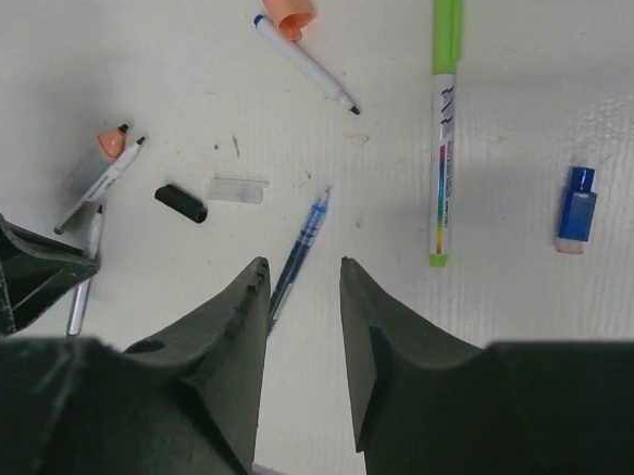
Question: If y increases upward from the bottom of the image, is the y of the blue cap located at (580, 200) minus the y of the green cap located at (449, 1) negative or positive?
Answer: negative

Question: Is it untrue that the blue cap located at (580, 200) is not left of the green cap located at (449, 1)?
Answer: no

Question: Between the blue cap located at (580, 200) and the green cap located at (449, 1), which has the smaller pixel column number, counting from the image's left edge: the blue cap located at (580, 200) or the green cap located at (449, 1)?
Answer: the green cap

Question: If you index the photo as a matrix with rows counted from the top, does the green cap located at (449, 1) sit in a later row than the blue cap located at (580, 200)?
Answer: no

